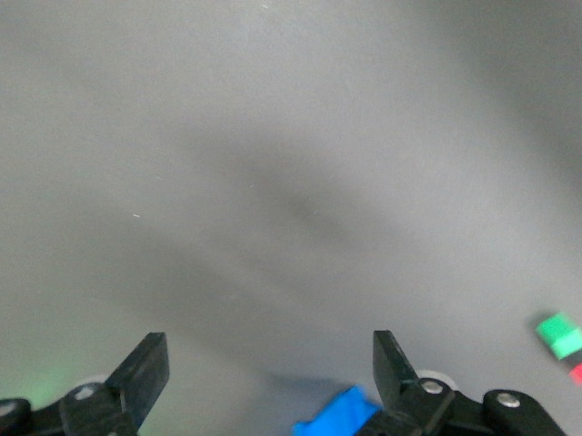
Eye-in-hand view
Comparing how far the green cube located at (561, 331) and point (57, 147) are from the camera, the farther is the green cube located at (561, 331).
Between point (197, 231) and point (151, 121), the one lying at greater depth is point (197, 231).
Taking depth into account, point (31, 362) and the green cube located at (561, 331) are seven hundred fifty-eight millimetres apart.
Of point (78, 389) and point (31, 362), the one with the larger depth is point (31, 362).
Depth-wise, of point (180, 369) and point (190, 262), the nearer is point (190, 262).
